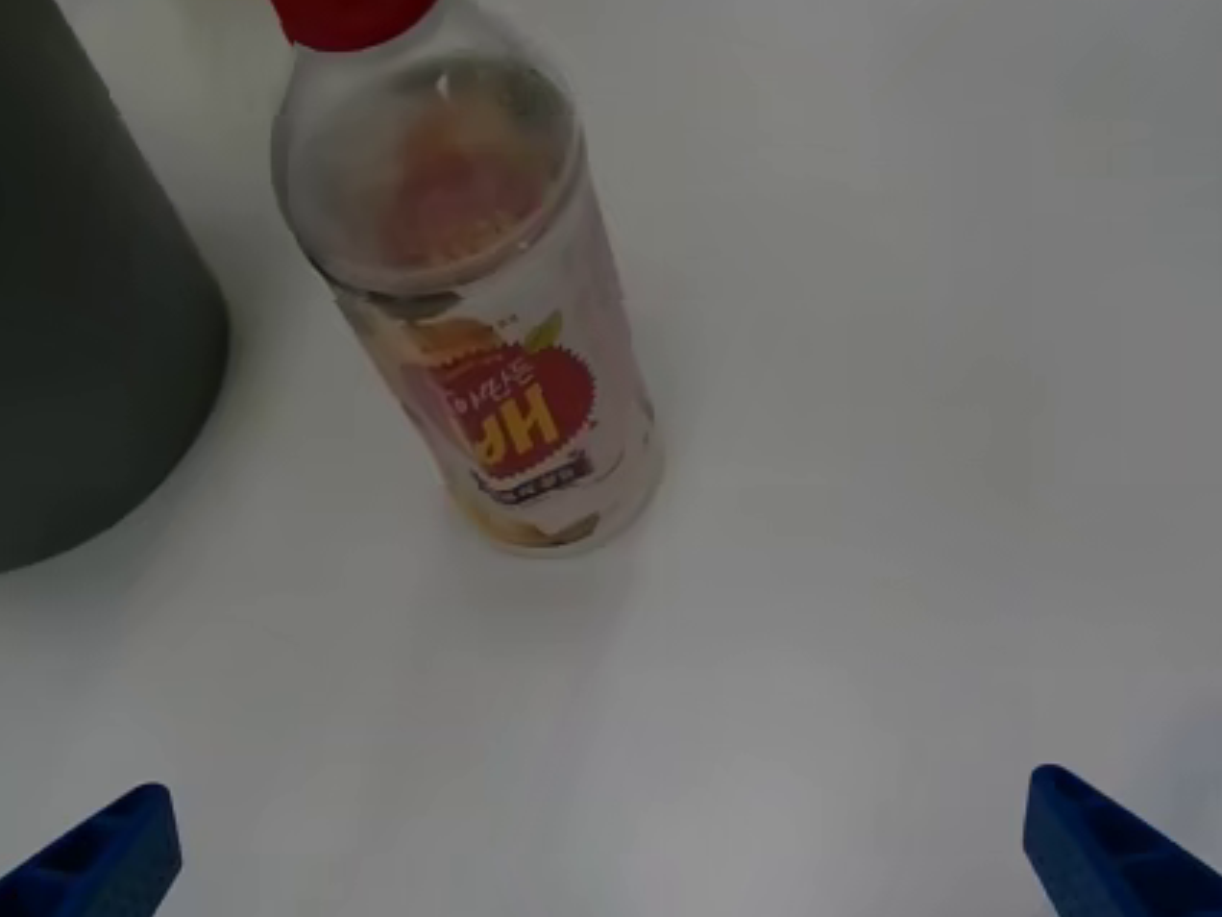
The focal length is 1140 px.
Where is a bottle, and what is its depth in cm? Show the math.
Location: (451, 200)
Edge pixels: (322, 269), (575, 115)
Size in pixels = √((575 - 322)² + (269 - 115)²) = 296 px
Actual size ≈ 6.3 cm
Depth = focal length · actual size / size in pixels = 1140 · 6.3 / 296 = 24.3 cm
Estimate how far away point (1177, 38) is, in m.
0.405
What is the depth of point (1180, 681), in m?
0.309
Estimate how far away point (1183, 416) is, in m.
0.342
